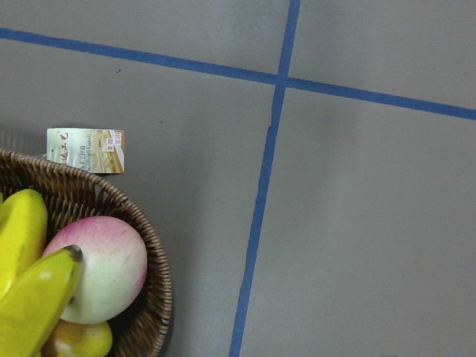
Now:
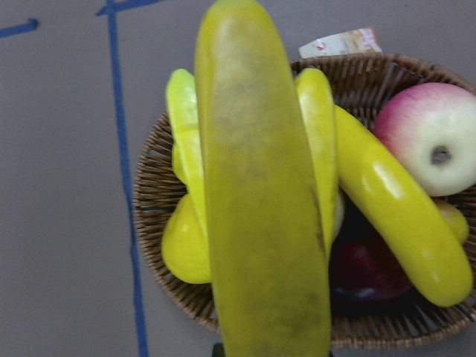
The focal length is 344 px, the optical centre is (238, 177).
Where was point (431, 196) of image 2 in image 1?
[65, 323]
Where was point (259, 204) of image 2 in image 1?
out of view
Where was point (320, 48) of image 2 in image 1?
[62, 137]
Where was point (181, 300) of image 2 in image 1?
out of view
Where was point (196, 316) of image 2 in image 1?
out of view
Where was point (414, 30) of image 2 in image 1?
[157, 147]
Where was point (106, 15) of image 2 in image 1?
out of view
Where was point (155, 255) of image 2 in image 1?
out of view
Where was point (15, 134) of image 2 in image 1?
out of view
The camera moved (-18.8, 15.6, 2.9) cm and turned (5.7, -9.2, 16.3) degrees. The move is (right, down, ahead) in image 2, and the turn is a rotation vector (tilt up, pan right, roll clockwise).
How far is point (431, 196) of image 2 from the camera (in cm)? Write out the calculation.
Match in image 1: (65, 323)
Lens distortion: small
With the camera's turn undone = (65, 323) rotated by (-5.7, 9.2, -16.3) degrees = (173, 391)
Shift in x = 173 − 431 = -258 px
Pixels from centre = 173 − 238 = -65 px
Depth = (focal length × move right − pixels from centre × move ahead) ÷ shift = (344 × (-18.8) − (-65) × 2.9) ÷ (-258) = (-6467.2 − (-188.5)) ÷ (-258) = -6278.7 ÷ (-258) = 24.3 cm
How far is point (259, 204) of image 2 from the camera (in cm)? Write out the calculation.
Match in image 1: out of view, so can't triangulate
Estimated depth ≈ 11.6 cm
